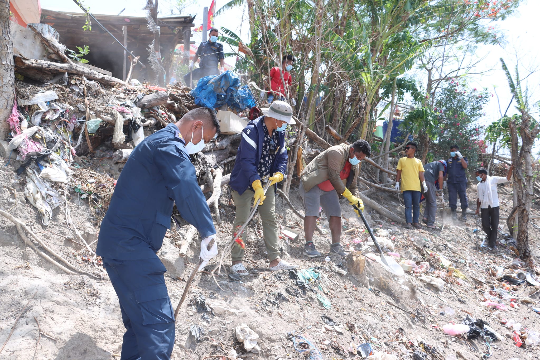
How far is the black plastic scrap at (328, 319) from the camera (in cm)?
332.4
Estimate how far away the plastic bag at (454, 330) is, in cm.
384.0
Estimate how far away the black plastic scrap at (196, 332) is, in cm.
266.8
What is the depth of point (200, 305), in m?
2.961
